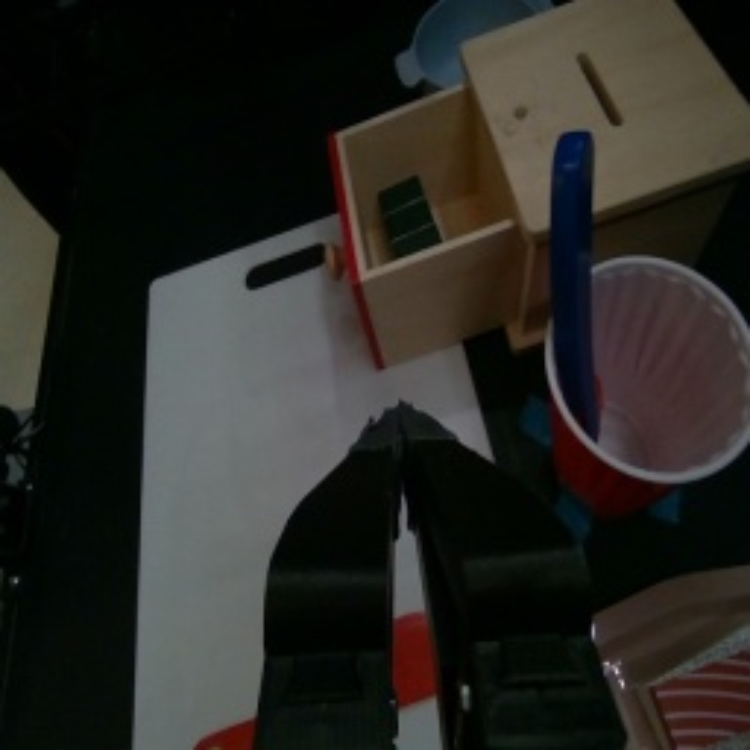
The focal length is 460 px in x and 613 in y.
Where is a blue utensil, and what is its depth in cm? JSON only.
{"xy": [575, 153], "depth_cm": 20.2}
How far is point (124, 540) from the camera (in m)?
0.37
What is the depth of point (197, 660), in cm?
32.3
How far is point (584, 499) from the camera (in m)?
0.29
